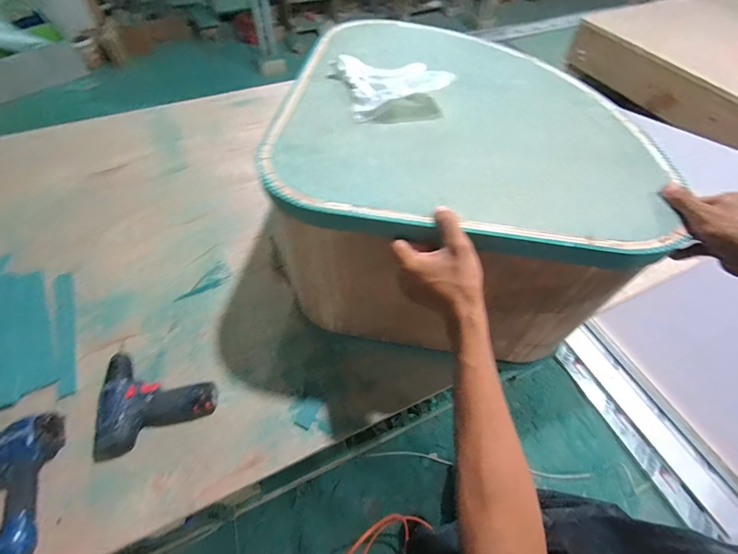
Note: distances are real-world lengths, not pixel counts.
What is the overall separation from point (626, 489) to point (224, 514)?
53.82 inches

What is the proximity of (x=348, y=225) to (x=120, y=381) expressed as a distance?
523 millimetres

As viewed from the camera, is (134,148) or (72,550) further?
(134,148)

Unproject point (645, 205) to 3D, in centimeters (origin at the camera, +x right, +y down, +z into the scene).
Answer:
(34.7, -9.0, 44.0)

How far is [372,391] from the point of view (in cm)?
67.2

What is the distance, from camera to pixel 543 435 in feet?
4.49

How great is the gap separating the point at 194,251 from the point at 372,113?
1.857ft

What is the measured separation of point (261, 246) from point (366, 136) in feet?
1.42

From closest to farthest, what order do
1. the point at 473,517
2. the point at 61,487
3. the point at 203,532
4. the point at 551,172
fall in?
the point at 473,517, the point at 551,172, the point at 61,487, the point at 203,532

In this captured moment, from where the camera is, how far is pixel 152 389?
62.7cm

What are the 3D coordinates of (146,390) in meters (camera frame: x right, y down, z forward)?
(-0.396, 0.202, 0.623)

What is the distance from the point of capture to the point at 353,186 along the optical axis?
17.48 inches

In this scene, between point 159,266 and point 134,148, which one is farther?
point 134,148

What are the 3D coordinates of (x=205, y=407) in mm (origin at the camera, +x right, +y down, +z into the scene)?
(-282, 225, 606)

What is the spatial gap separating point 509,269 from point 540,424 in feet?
3.98

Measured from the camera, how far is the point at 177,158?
1.09 m

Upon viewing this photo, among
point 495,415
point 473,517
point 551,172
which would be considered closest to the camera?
point 473,517

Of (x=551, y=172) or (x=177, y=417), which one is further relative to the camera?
(x=177, y=417)

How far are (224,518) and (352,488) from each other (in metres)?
0.44

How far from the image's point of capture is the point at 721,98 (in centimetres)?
131.4

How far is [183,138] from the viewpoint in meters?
1.11

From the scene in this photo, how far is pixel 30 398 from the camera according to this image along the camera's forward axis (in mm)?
627

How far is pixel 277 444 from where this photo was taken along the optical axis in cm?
61.1
